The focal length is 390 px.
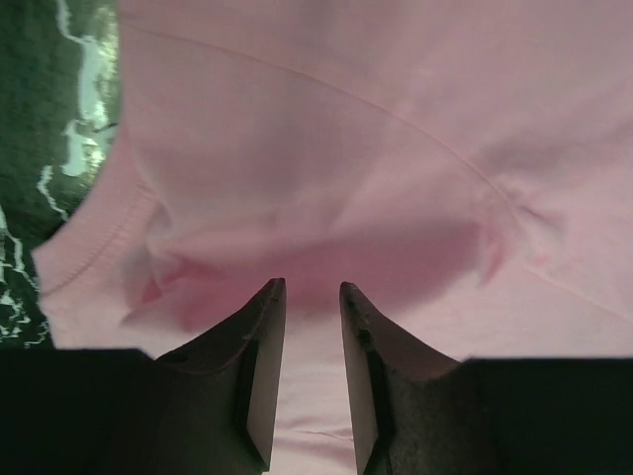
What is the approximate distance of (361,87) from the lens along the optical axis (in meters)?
0.144

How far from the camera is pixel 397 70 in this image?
14.1 centimetres

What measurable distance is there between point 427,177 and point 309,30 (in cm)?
8.0

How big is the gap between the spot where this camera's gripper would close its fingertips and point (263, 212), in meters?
0.043

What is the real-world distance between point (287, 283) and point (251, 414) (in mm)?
116

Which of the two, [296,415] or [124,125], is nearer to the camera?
[124,125]

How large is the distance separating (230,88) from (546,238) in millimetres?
178

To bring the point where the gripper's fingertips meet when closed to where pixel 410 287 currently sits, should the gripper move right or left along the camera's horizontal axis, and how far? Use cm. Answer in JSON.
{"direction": "right", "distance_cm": 5.0}

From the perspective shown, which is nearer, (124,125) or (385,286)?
(124,125)

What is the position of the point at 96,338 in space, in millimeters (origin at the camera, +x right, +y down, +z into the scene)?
(-108, 47, 186)

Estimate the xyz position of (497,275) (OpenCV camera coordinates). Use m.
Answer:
(0.102, 0.019, 0.217)

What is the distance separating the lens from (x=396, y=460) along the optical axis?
0.061 m

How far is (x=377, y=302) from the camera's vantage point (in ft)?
0.661

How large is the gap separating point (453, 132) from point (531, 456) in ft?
0.494

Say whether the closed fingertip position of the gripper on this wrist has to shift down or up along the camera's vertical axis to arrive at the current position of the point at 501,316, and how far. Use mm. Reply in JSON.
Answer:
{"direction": "down", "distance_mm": 28}

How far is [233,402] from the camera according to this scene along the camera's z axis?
0.199 feet

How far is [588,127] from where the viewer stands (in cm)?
16.9

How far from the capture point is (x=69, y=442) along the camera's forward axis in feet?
0.098

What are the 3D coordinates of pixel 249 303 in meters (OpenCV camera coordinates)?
(-0.020, 0.019, 0.115)

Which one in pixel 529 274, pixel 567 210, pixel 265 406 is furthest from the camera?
pixel 529 274

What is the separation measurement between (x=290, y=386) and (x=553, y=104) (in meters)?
0.210

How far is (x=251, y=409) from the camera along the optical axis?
2.92 inches

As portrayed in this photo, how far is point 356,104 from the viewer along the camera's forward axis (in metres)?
0.148

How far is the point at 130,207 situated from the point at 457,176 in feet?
0.466

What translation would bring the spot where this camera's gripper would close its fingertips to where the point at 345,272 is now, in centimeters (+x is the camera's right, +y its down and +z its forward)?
(1.6, -0.4, 4.3)

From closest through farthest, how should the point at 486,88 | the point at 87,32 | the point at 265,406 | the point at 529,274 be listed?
1. the point at 265,406
2. the point at 87,32
3. the point at 486,88
4. the point at 529,274

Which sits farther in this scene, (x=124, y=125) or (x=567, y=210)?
(x=567, y=210)
